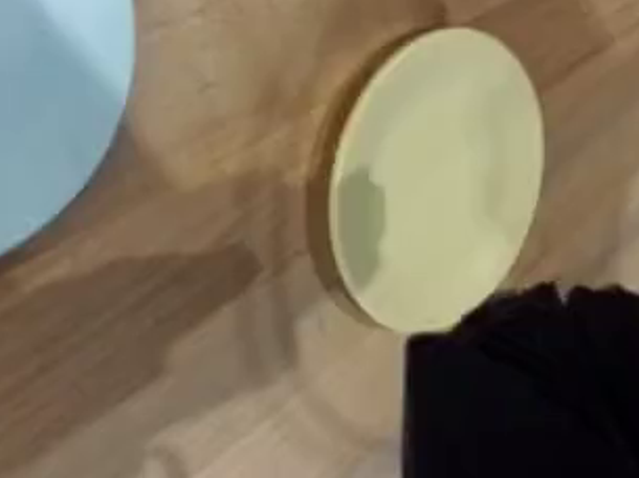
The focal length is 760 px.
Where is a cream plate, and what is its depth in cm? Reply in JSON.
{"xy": [438, 162], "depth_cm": 28.9}
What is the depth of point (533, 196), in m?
0.325
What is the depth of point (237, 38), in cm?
21.9
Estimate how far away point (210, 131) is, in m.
0.220
